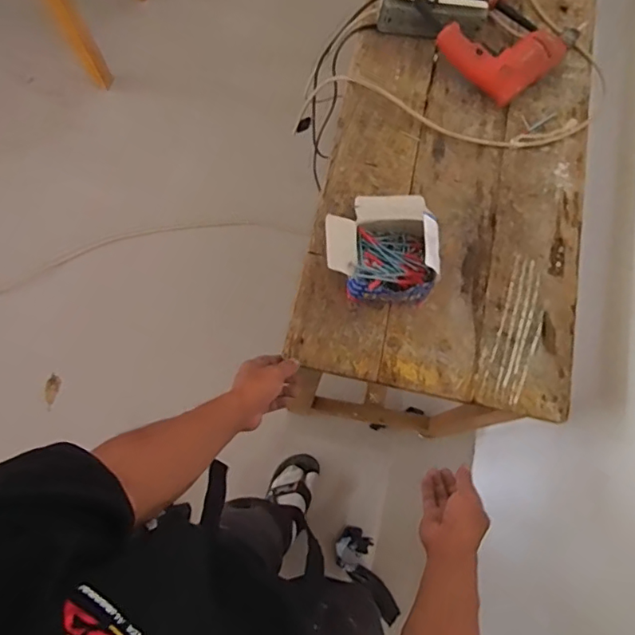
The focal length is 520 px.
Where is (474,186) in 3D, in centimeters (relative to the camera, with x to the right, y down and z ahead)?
(26.6, -22.3, 87.8)

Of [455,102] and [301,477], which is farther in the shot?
[301,477]

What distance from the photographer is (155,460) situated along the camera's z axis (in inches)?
19.61

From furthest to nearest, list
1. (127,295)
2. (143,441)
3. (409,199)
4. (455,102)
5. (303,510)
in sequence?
1. (127,295)
2. (303,510)
3. (455,102)
4. (409,199)
5. (143,441)

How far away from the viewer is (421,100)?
92.2 centimetres

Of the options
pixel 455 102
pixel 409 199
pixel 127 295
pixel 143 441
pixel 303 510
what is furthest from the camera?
pixel 127 295

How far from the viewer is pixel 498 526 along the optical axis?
1.040 metres

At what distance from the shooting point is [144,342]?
1.456 metres

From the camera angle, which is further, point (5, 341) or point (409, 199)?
point (5, 341)

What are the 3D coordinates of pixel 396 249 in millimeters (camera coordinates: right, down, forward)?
(121, -104, 787)

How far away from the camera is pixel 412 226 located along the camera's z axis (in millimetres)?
750

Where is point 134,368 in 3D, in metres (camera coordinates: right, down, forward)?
(-0.518, 0.143, 1.463)

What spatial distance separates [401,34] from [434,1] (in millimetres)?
75

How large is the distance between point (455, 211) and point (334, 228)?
25.6 centimetres

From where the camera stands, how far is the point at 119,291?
56.83 inches

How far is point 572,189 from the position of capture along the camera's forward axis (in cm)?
88.6

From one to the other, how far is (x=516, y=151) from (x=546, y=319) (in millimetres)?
303

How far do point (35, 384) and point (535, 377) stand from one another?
1.287m

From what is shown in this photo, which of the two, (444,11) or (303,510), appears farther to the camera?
(303,510)

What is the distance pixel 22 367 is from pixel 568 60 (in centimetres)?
149.6

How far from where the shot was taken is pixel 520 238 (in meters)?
0.855

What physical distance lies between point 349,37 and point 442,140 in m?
0.285

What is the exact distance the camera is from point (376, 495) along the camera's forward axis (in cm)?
260.2
